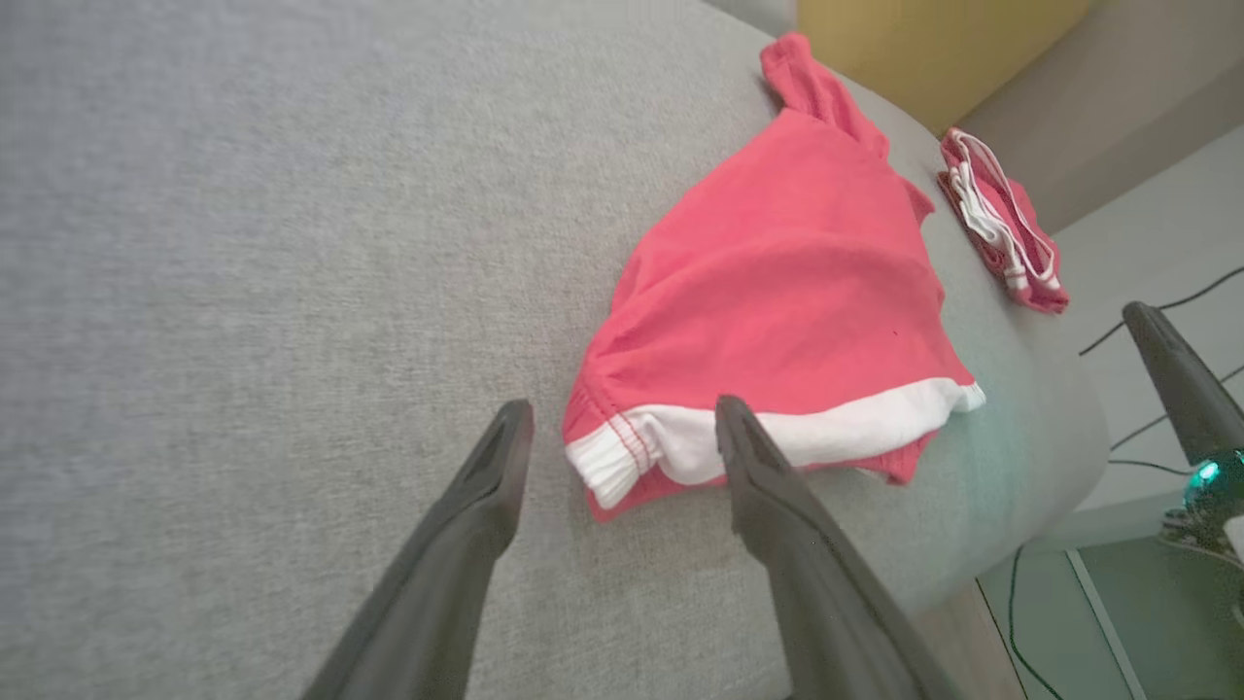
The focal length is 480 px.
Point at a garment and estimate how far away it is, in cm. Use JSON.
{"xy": [986, 195], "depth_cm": 43.0}
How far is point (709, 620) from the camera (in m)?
0.171
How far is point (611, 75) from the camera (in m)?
0.244
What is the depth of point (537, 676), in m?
0.137
